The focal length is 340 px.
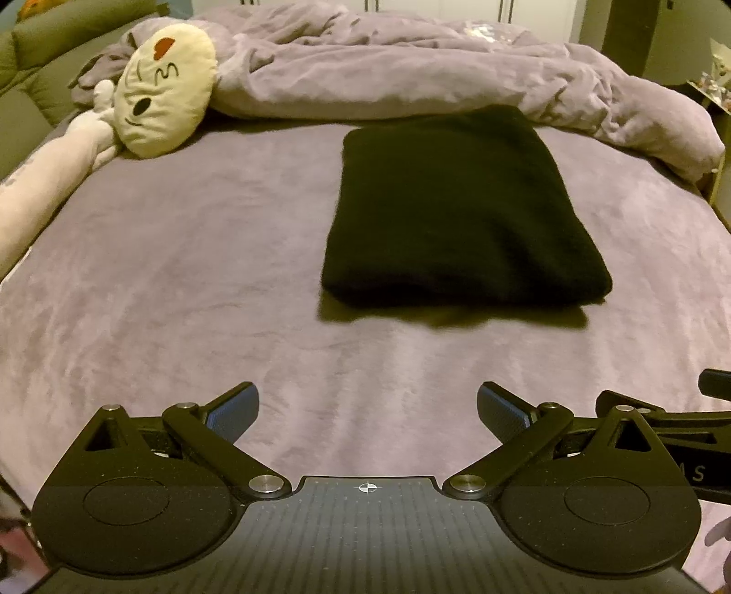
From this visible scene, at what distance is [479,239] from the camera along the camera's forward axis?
0.273 metres

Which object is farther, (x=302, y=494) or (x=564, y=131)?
(x=564, y=131)

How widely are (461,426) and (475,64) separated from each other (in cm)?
61.4

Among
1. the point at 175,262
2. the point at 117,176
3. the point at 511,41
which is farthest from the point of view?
the point at 511,41

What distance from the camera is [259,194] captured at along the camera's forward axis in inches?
16.57

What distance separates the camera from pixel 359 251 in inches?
10.81

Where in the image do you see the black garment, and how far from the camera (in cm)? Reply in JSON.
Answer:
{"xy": [462, 206], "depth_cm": 28.8}

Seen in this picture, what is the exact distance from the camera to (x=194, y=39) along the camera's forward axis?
445mm

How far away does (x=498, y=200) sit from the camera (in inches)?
11.55

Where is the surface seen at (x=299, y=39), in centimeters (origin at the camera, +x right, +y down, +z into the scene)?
(-17.7, -70.9, 71.0)

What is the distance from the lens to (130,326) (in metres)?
0.287

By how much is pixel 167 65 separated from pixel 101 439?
68.7cm

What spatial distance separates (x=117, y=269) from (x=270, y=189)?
226 millimetres

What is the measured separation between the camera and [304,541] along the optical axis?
0.152 feet

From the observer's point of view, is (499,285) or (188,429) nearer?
(188,429)

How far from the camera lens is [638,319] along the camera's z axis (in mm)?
287

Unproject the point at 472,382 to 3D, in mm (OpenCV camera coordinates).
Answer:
(85, 64, 258)

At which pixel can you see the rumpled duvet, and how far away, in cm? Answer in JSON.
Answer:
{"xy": [411, 78], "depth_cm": 50.5}

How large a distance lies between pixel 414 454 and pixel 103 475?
0.684 feet
